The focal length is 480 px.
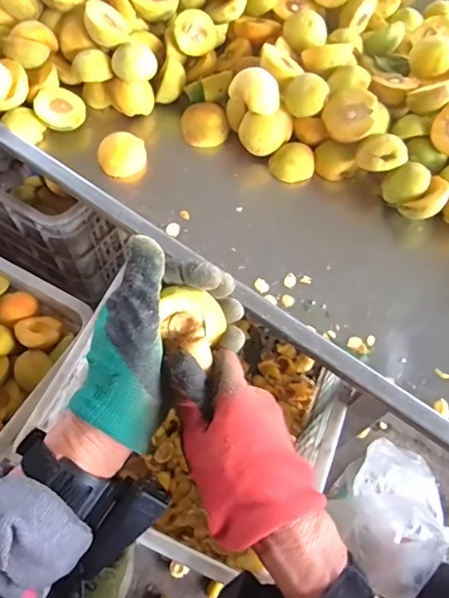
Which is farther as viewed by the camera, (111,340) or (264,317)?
(264,317)

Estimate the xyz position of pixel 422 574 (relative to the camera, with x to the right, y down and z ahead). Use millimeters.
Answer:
(235, 326, 568)

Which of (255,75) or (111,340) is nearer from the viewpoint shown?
(111,340)

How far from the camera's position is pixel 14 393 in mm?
670

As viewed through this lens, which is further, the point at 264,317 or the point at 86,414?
the point at 264,317

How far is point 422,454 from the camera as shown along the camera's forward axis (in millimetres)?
868

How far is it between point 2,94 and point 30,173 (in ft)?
0.62

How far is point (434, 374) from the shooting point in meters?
0.51

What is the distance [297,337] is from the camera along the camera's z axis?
18.65 inches

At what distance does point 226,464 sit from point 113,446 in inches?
3.24

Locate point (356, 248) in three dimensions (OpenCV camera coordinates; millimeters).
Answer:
(163, -63, 594)

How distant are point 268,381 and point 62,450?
1.926 feet

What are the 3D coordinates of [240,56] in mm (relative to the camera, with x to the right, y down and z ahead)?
(24, -348, 689)

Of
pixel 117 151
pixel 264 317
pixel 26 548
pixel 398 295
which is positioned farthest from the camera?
pixel 117 151

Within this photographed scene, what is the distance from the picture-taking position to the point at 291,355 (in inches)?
36.55

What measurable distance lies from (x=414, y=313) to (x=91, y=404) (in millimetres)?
384

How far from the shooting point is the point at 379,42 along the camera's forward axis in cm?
69.2

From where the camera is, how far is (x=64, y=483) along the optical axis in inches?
12.41

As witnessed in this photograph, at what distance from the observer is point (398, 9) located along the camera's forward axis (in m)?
0.79

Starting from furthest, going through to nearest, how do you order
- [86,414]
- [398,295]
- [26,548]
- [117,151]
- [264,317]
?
1. [117,151]
2. [398,295]
3. [264,317]
4. [86,414]
5. [26,548]

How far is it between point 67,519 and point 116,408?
75 mm

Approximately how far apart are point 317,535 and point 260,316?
8.72 inches

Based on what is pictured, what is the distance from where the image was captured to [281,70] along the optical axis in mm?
614
